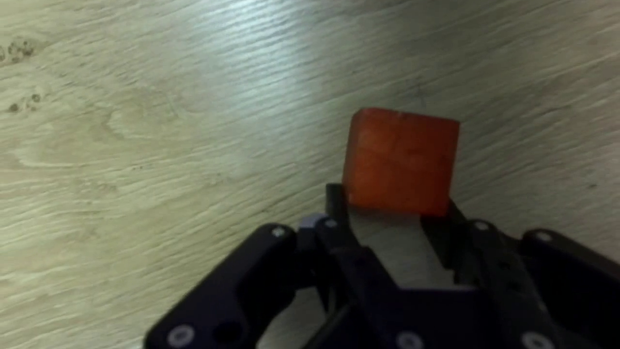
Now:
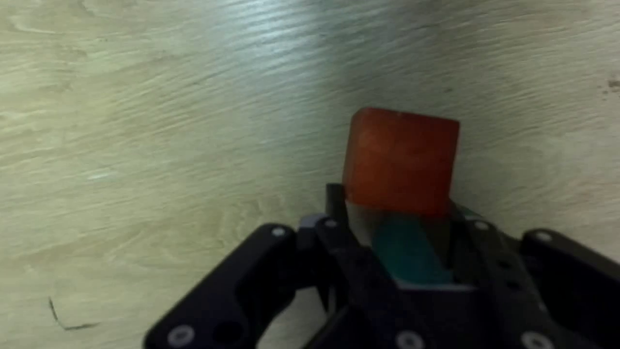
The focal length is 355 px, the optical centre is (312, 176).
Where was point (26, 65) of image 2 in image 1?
[40, 206]
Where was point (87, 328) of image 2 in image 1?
out of view
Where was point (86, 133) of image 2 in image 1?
[124, 287]
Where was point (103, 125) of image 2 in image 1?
[147, 274]
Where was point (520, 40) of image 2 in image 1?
out of view
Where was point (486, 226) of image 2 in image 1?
on the gripper
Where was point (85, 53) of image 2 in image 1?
[118, 184]
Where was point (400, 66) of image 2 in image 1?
[529, 160]
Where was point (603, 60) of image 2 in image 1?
out of view
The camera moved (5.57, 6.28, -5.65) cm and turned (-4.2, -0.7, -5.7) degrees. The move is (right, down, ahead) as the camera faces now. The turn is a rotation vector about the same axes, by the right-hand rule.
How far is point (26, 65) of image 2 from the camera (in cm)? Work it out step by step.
Match in image 1: (40, 206)
Lens distortion: small
Without the rotation = (40, 206) rotated by (4.2, 0.7, 5.7) degrees = (47, 153)
Parallax in y = 153 - 65 = 88 px
Pixels from centre = 153 - 176 = -23 px
Depth = (focal length * move down - pixels from centre * move ahead) / parallax = (355 * 6.28 - (-23) * (-5.65)) / 88 = (2229.4 - 129.95) / 88 = 2099.45 / 88 = 23.9 cm
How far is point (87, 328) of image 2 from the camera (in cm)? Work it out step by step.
Match in image 1: out of view, so can't triangulate
Depth ≈ 26.3 cm
